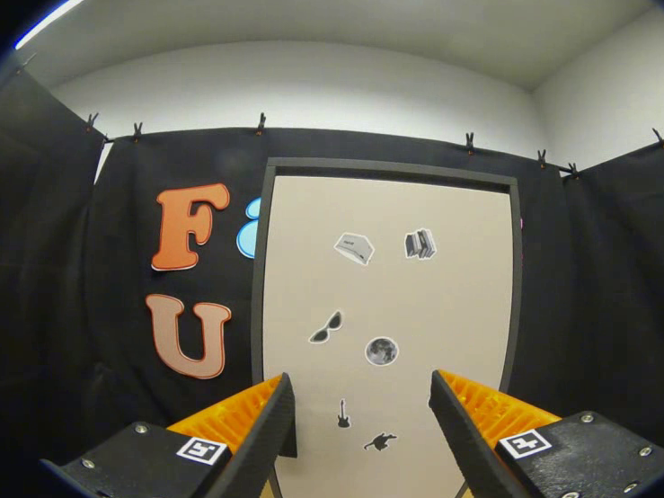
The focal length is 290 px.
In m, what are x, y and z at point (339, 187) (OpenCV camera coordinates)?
(0.008, -0.090, 0.368)

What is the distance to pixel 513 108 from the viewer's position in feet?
4.647

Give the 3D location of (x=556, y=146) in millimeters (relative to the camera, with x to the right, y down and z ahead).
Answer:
(1392, -767, 1348)

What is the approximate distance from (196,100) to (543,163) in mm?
1696

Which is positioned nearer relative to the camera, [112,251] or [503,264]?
[503,264]

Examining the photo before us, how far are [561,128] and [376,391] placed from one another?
78.71 inches

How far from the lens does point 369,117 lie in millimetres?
1303

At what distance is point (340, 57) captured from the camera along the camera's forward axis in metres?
1.375

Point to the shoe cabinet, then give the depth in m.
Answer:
(385,315), 0.344 m

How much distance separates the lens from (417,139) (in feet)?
3.167

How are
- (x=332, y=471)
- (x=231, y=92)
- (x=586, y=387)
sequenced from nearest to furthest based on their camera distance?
(x=332, y=471) → (x=586, y=387) → (x=231, y=92)

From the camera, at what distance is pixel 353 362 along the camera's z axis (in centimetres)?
33.7

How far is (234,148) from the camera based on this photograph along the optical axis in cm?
91.4

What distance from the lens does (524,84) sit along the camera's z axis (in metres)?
1.482

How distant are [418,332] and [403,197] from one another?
0.198 metres

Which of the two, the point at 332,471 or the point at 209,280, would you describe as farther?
the point at 209,280

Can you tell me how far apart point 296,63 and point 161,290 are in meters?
1.470

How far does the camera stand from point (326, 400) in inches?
13.04
